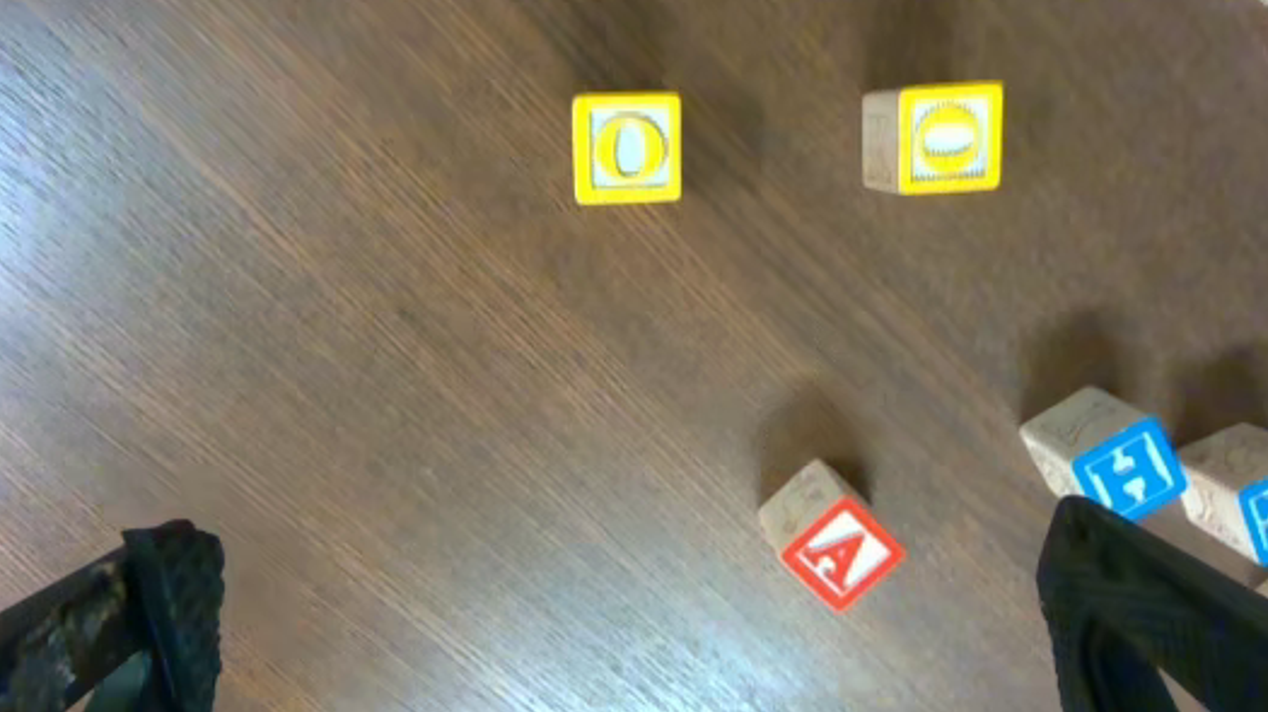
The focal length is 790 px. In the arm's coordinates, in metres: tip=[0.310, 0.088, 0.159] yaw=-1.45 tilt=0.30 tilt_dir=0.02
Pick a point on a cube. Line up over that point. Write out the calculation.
Cube: at (1264, 498)
Going straight down, the gripper lands at: (588, 303)
Error right in the picture ≈ 0.217 m
Error up in the picture ≈ -0.059 m
Picture right, in the arm's axes = (cos(yaw), sin(yaw)) = (cos(-1.45), sin(-1.45)) = (0.121, -0.993)
Picture up, in the arm's axes = (-sin(yaw), cos(yaw)) = (0.993, 0.121)
Move = error right × picture right + error up × picture up = 0.217 × (0.121, -0.993) + (-0.059) × (0.993, 0.121) = (-0.032, -0.223) m
Target = tip + move = (0.310, 0.088) + (-0.032, -0.223) = (0.278, -0.135) m
Distance to move = √((-0.032)² + (-0.223)²) = 0.225 m
Lined up already (within 0.02 m)? 0.225 ≥ 0.02, so no
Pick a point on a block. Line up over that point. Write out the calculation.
Block: at (931, 124)
Going straight down, the gripper lands at: (588, 303)
Error right in the picture ≈ 0.097 m
Error up in the picture ≈ 0.058 m
Picture right, in the arm's axes = (cos(yaw), sin(yaw)) = (cos(-1.45), sin(-1.45)) = (0.121, -0.993)
Picture up, in the arm's axes = (-sin(yaw), cos(yaw)) = (0.993, 0.121)
Move = error right × picture right + error up × picture up = 0.097 × (0.121, -0.993) + 0.058 × (0.993, 0.121) = (0.069, -0.089) m
Target = tip + move = (0.310, 0.088) + (0.069, -0.089) = (0.379, -0.001) m
Distance to move = √(0.069² + (-0.089)²) = 0.113 m
Lined up already (within 0.02 m)? 0.113 ≥ 0.02, so no
